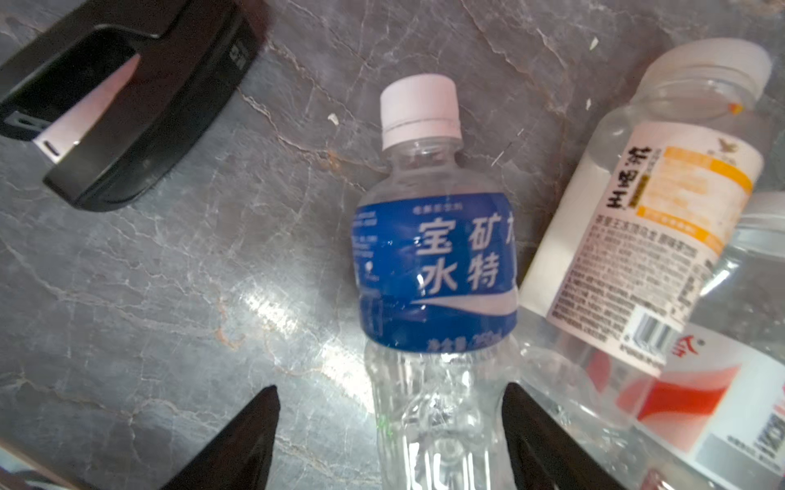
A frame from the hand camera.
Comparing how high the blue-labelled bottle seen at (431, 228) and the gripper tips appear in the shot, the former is higher.
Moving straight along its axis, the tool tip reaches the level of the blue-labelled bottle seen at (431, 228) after 2.0 cm.
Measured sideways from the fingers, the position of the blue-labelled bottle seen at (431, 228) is 1.4 cm right.
